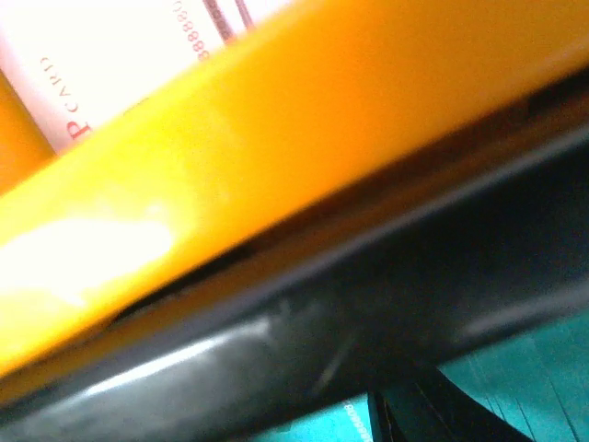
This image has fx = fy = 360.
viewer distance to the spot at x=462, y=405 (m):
0.06
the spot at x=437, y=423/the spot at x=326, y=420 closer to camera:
spot at x=437, y=423
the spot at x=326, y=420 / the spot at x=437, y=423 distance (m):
0.07
